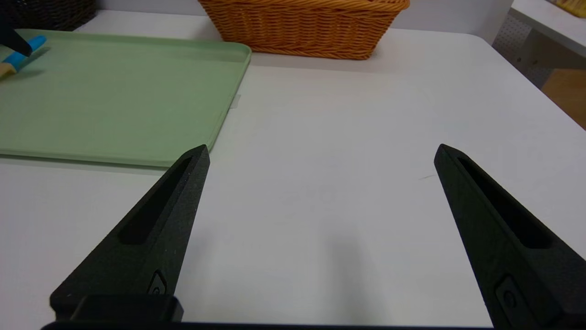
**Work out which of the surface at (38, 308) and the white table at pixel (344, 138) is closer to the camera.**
the surface at (38, 308)

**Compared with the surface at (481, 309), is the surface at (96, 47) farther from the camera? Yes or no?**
yes

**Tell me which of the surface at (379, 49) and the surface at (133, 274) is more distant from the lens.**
the surface at (379, 49)

